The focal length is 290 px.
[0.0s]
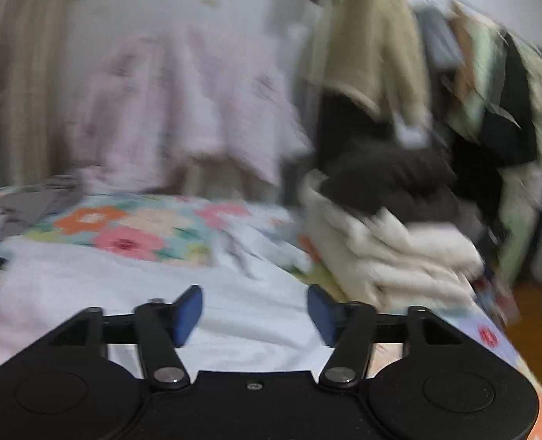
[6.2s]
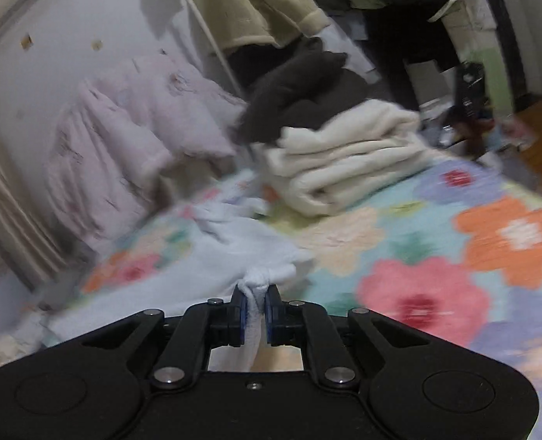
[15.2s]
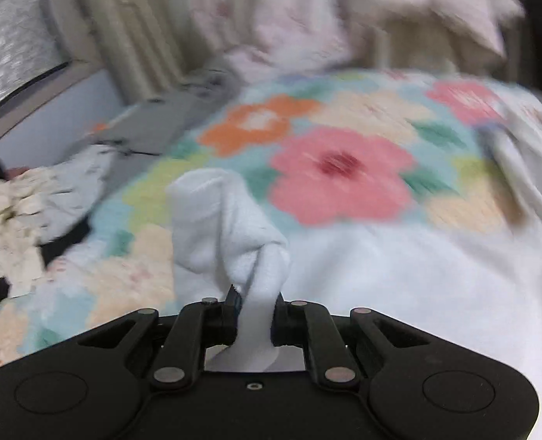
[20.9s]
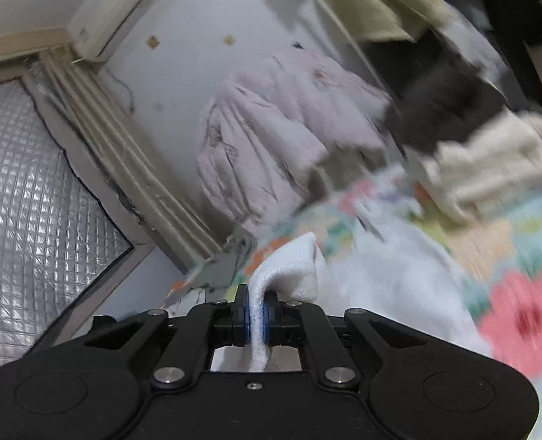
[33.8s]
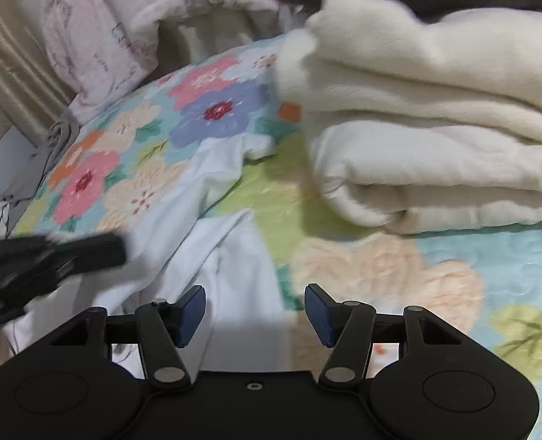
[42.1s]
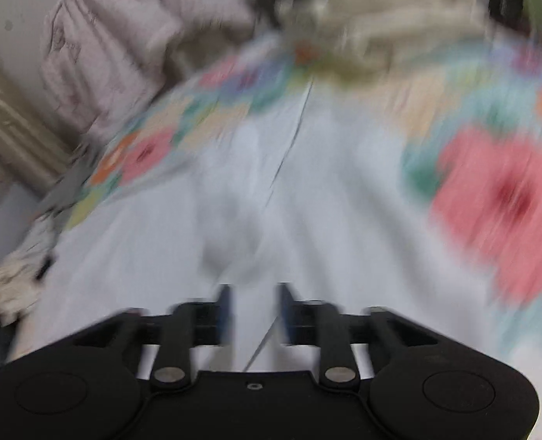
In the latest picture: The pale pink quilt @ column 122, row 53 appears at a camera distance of 28.0 inches.
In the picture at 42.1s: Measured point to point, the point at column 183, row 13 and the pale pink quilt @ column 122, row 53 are 9.0 inches apart.
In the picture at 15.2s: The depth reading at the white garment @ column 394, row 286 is 7.3 inches.
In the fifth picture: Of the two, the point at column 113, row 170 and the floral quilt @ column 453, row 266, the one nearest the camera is the floral quilt @ column 453, row 266.
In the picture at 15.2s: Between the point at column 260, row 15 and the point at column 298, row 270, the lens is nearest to the point at column 298, row 270.
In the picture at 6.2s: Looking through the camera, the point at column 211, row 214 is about 24.4 inches away.
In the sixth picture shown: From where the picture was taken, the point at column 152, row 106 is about 29.8 inches away.
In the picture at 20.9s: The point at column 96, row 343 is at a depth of 2.6 inches.
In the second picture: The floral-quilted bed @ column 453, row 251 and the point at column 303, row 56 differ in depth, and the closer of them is the floral-quilted bed @ column 453, row 251.
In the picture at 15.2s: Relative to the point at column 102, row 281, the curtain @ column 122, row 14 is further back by 20.0 inches.
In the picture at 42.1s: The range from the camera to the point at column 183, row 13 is 28.6 inches.
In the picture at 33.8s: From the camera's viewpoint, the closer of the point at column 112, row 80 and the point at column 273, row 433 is the point at column 273, row 433.
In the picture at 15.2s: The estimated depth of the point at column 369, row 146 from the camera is 12.2 inches.
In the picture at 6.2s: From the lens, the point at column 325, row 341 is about 2.9 inches away.
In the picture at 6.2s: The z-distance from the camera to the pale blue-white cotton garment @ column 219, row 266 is 18.0 inches.
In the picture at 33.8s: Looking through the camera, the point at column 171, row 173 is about 13.5 inches away.
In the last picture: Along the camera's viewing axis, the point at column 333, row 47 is 13.9 inches out.
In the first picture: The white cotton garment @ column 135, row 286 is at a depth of 15.7 inches.
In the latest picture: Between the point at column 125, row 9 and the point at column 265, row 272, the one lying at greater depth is the point at column 125, row 9.
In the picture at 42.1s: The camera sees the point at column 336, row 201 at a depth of 9.9 inches.
